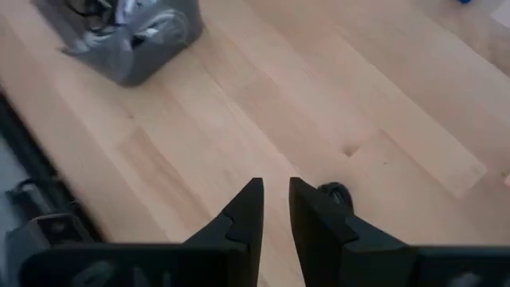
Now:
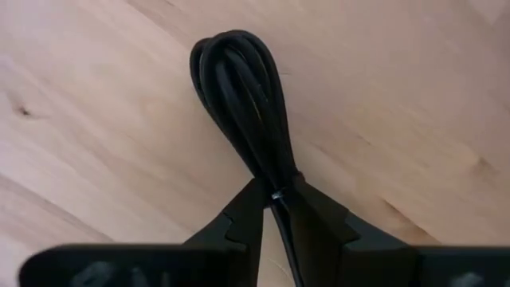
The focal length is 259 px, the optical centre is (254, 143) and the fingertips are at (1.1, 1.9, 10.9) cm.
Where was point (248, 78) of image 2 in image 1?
[339, 197]
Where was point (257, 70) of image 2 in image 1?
[343, 195]
